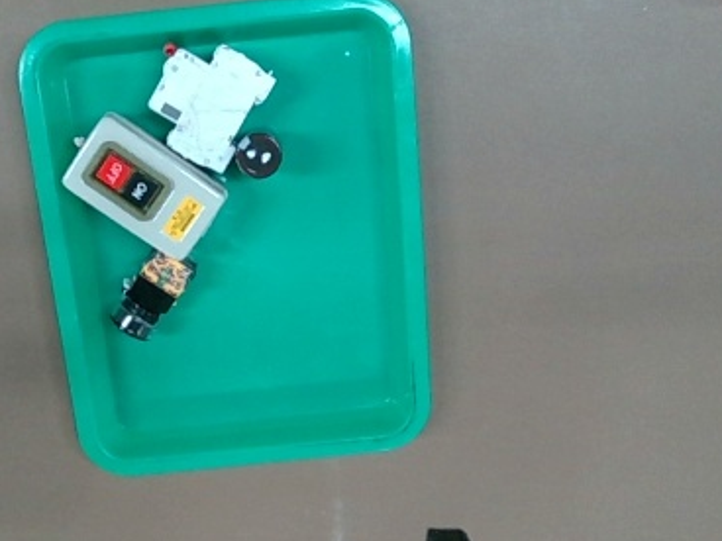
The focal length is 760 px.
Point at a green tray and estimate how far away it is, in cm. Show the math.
Position in the image: (289, 357)
Endpoints: (209, 7), (254, 462)
Span in the image = sqrt((254 - 209)^2 + (462 - 7)^2) = 457 px
True span ≈ 33.3 cm
Distance = focal length * true span / span in the image = 760 * 33.3 / 457 = 55.4 cm
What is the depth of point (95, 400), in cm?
56.5
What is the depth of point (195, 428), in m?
0.594
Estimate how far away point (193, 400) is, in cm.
59.2
